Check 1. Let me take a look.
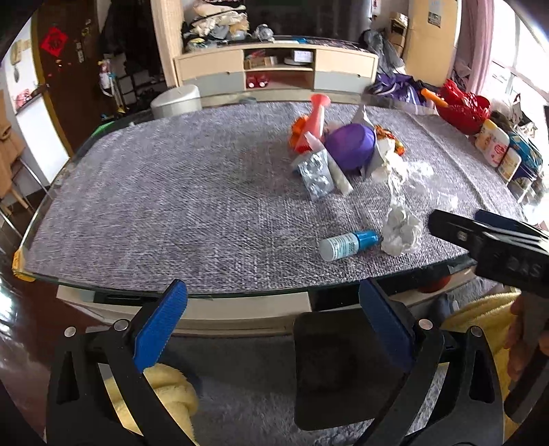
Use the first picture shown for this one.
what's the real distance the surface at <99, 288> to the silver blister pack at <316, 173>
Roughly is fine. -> 260 millimeters.
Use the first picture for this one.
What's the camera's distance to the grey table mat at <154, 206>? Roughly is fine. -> 225 millimeters.
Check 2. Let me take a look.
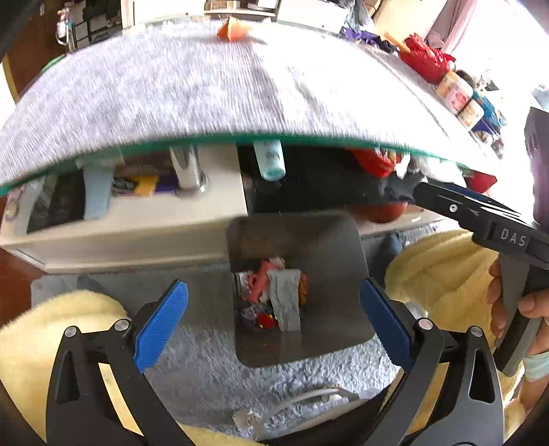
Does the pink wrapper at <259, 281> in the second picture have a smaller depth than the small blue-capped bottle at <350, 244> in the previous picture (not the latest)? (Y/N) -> N.
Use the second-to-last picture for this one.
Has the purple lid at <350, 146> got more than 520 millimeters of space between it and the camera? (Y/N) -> N.
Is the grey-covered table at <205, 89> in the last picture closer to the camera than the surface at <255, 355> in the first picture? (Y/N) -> Y.
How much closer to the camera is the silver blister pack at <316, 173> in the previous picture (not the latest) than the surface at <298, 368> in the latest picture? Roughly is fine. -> 187 millimeters.
